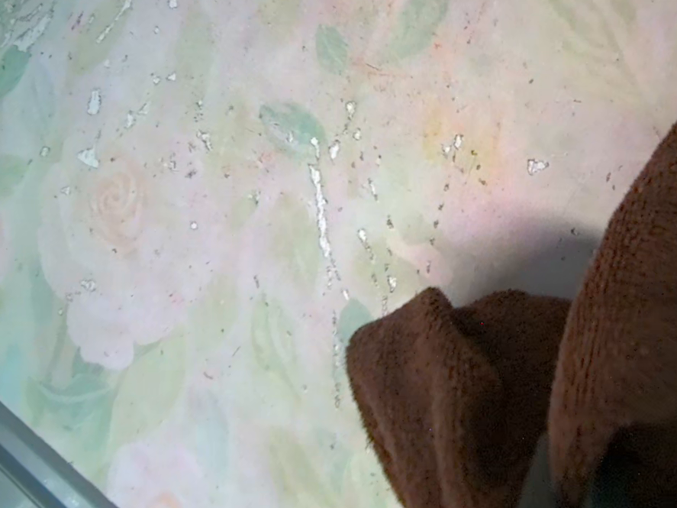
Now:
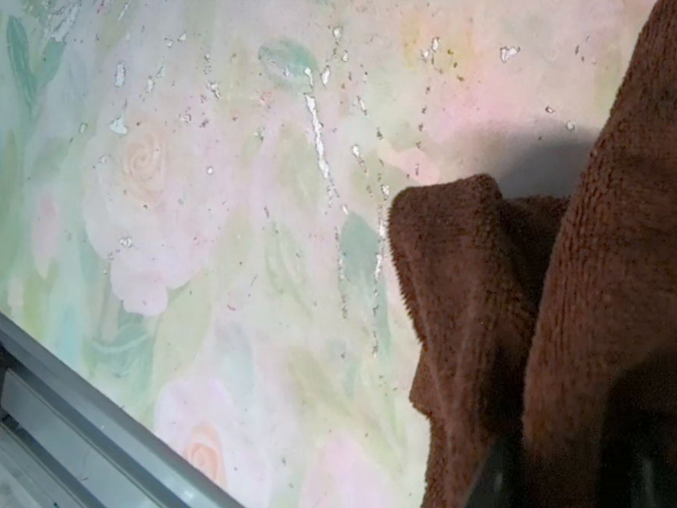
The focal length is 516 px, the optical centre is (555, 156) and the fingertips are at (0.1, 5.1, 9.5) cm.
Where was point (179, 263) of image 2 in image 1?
[151, 319]
